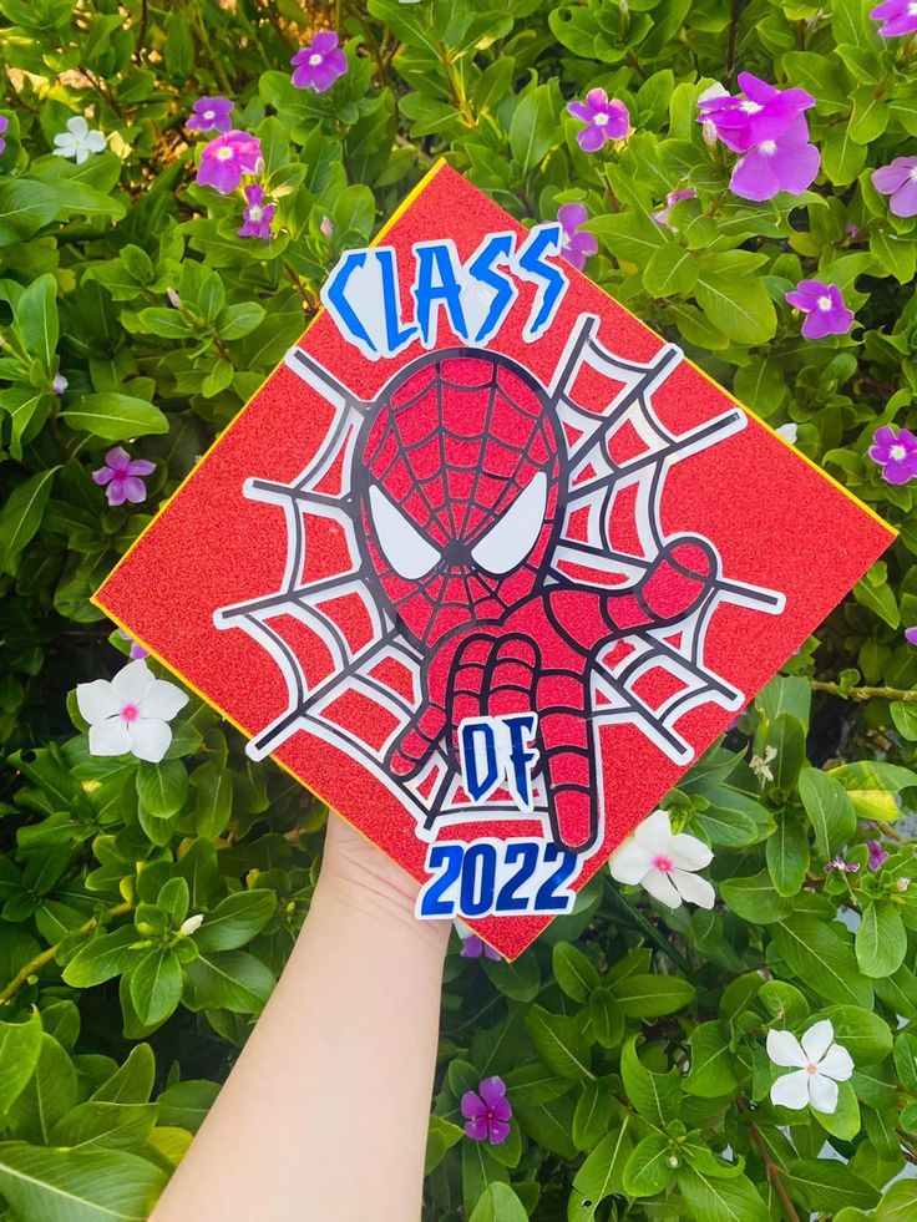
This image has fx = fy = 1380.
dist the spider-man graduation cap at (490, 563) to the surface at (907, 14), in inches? About 12.1 inches
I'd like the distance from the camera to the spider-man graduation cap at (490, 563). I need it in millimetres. About 578 millimetres
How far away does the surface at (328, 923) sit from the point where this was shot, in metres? About 0.606 metres
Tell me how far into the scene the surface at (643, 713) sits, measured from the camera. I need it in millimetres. About 586 millimetres
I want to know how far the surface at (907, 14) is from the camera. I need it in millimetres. About 608 millimetres
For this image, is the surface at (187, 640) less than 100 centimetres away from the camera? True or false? True
